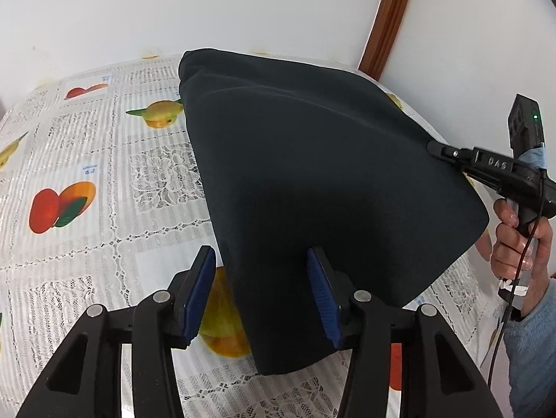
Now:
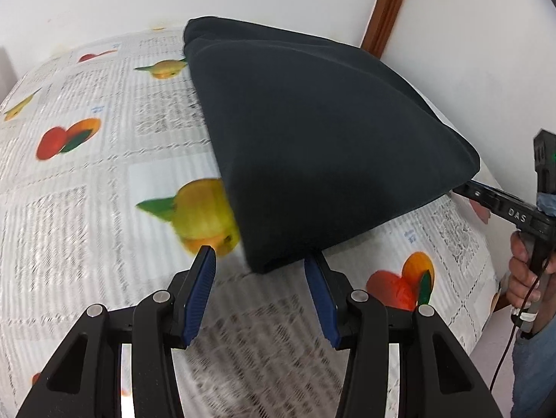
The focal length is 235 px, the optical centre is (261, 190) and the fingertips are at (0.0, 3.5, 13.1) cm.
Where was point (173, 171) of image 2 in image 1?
[185, 260]
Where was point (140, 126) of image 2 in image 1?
[140, 198]
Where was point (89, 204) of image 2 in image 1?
[99, 297]
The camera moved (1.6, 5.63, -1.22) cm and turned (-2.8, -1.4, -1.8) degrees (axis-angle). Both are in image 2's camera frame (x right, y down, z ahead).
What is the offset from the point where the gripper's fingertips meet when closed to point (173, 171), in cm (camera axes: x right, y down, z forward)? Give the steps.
Match in image 1: (185, 260)
Lens distortion: too large to triangulate
Depth by eye ≈ 17.4 cm
Right of the camera ≈ -6.9 cm
Down from the camera ≈ -1.5 cm
Offset = (right, down, depth) - fingertips = (-6.9, -1.5, 17.4) - (0.0, 3.5, 13.1) = (-6.9, -5.0, 4.3) cm
Between the fingers? no
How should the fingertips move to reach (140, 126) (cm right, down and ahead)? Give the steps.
Match in image 1: (140, 198)
Lens distortion: too large to triangulate
Depth by eye ≈ 19.8 cm
Right of the camera ≈ -11.6 cm
Down from the camera ≈ -6.2 cm
Offset = (right, down, depth) - fingertips = (-11.6, -6.2, 19.8) - (0.0, 3.5, 13.1) = (-11.6, -9.7, 6.7) cm
Between the fingers? no
